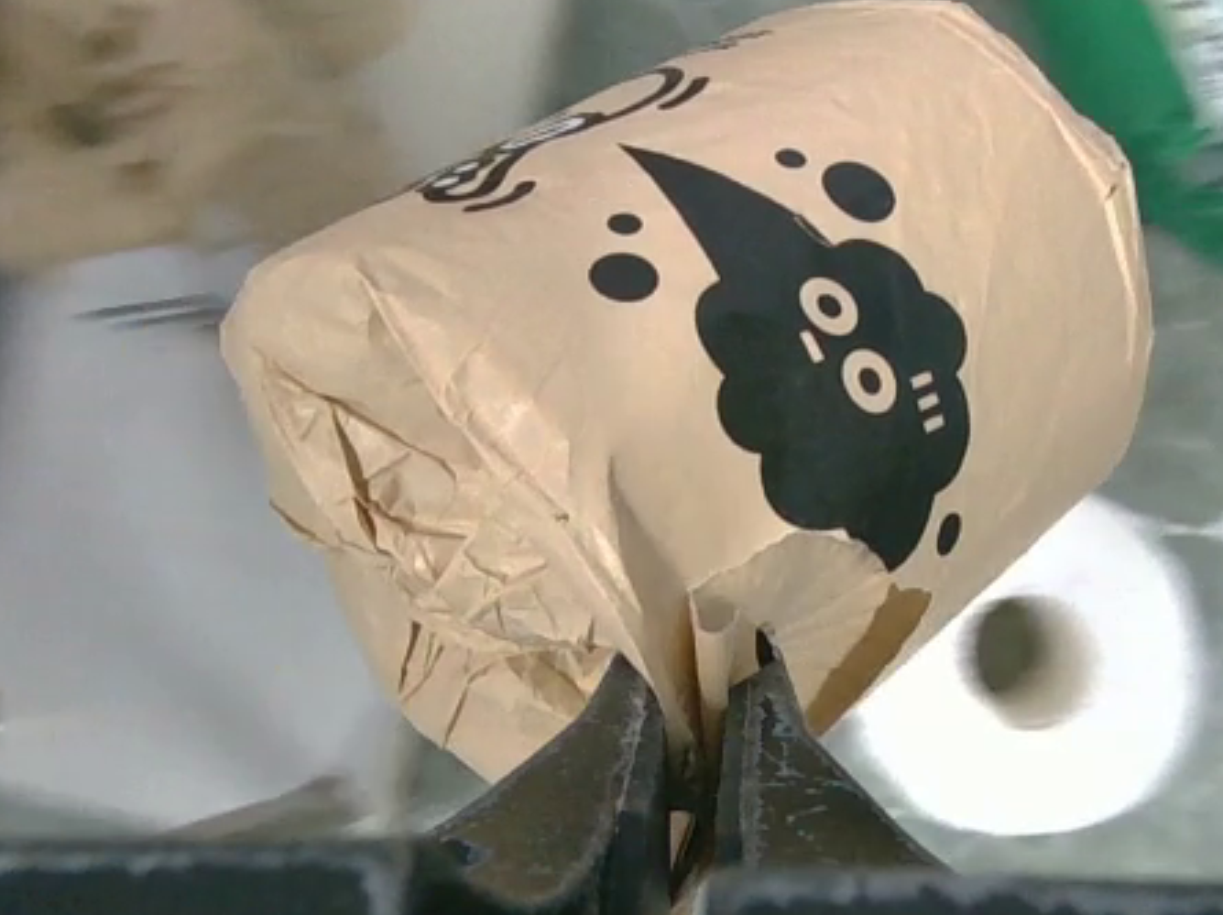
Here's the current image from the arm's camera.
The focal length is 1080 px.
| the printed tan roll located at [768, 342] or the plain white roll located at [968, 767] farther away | plain white roll |
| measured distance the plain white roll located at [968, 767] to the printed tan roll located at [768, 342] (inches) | 9.3 |
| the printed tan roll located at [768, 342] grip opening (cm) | 8.5 |
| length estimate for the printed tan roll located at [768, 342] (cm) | 13.0 |
